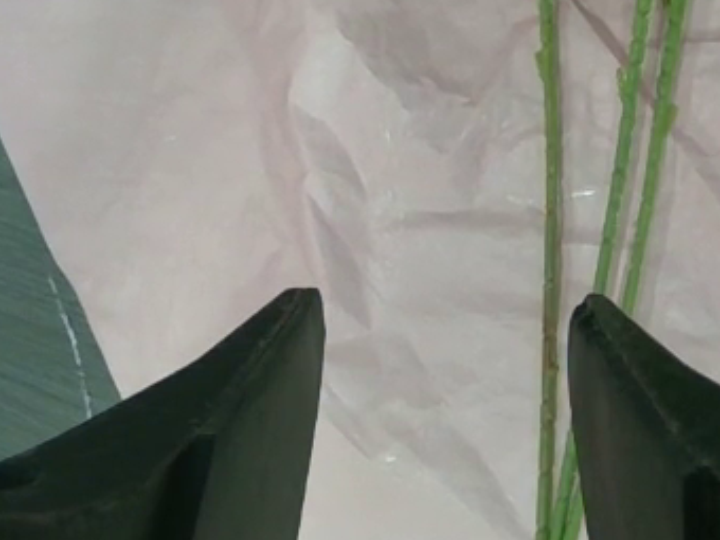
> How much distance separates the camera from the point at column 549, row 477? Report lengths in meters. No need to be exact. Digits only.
0.36
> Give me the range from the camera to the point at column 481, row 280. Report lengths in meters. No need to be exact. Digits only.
0.37
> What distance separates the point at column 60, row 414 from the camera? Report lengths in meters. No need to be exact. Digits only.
0.46
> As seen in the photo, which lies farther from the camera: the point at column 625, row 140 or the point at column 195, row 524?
point at column 625, row 140
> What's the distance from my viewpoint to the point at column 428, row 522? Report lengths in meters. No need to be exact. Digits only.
0.38
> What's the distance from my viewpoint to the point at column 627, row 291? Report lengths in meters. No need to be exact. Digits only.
0.35
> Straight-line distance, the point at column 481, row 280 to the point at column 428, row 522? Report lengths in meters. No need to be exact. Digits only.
0.10
